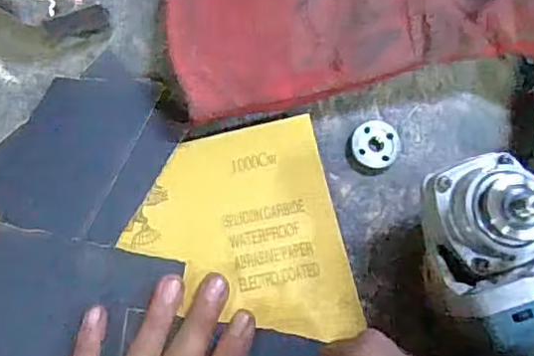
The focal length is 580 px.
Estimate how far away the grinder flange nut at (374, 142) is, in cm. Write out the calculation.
Edge pixels: (374, 119), (374, 171)
True span: about 3.2 cm
Span in pixels = 171 - 119 = 52 px
Depth = focal length * true span / span in pixels = 580 * 3.2 / 52 = 35.7 cm
